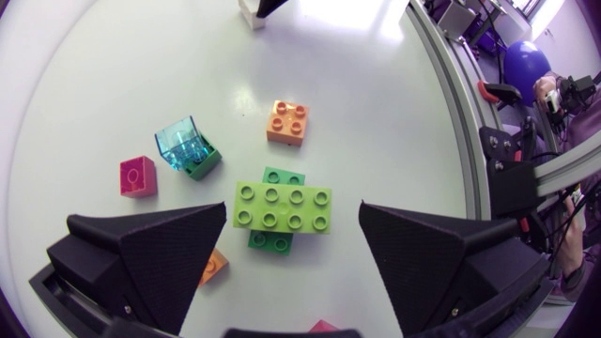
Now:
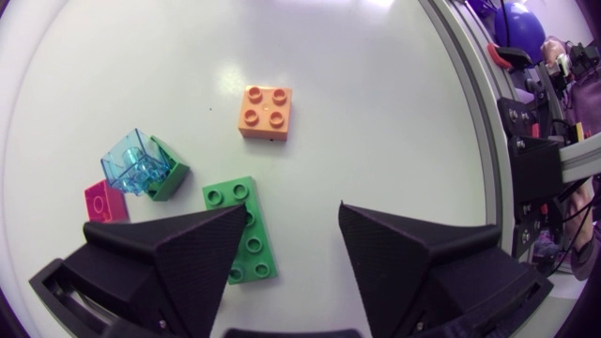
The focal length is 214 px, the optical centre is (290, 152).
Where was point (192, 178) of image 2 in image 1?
[222, 166]
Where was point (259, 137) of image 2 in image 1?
[280, 141]
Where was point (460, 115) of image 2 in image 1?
[447, 141]
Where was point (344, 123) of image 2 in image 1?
[347, 138]
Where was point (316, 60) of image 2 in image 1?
[330, 87]
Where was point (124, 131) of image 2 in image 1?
[163, 122]
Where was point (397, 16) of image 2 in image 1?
[401, 55]
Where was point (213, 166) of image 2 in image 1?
[241, 159]
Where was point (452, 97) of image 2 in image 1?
[441, 125]
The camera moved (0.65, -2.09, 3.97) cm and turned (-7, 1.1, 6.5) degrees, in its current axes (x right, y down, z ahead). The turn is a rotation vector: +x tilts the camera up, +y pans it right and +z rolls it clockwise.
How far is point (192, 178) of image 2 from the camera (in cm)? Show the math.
Match in image 1: (222, 166)
Lens distortion: too large to triangulate
Depth by eye ~ 13.9 cm
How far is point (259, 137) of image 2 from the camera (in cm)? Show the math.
Match in image 1: (280, 141)
Lens distortion: small
With the camera's turn undone = (280, 141) rotated by (7, -1.1, -6.5) degrees = (273, 116)
Parallax in y = 116 - 137 = -21 px
Pixels from centre = 116 - 152 = -36 px
Depth = (focal length * move down - pixels from centre * move ahead) / parallax = (214 * (-2.09) - (-36) * 3.97) / (-21) = (-447.26 - (-142.92)) / (-21) = -304.34 / (-21) = 14.5 cm
